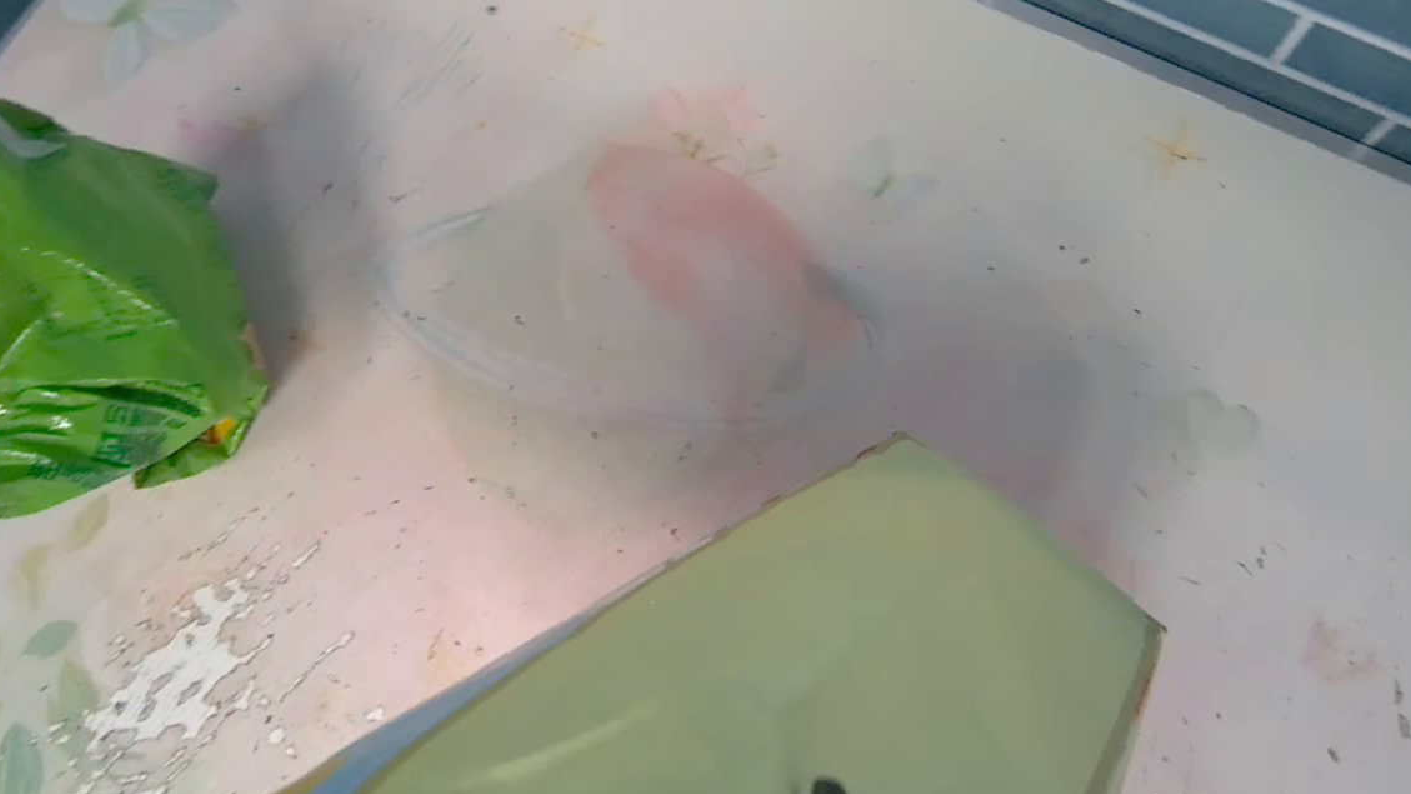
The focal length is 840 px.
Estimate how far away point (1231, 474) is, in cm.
39.7
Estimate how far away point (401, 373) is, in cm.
44.5
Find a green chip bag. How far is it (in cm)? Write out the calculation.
Pixel: (96, 349)
Edges: (16, 105), (109, 480)
Span in pixels = √((109 - 16)² + (480 - 105)²) = 386 px
True span ≈ 15.8 cm
Distance from the camera = focal length · true span / span in pixels = 840 · 15.8 / 386 = 34.4 cm
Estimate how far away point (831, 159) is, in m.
0.46
